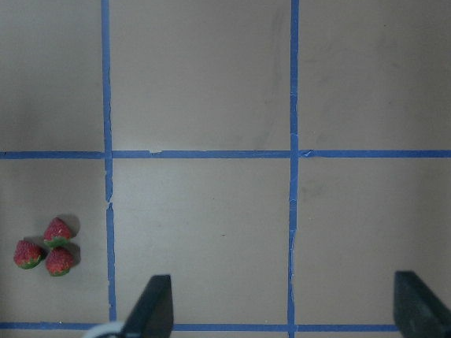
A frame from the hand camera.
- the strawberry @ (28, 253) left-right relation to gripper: left
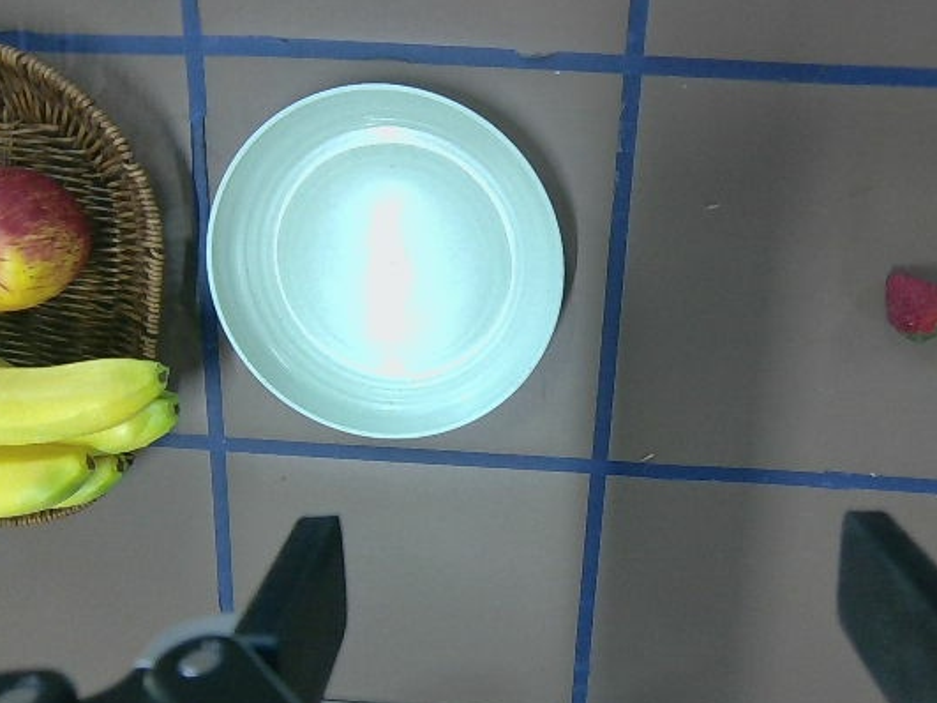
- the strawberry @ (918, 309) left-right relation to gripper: right
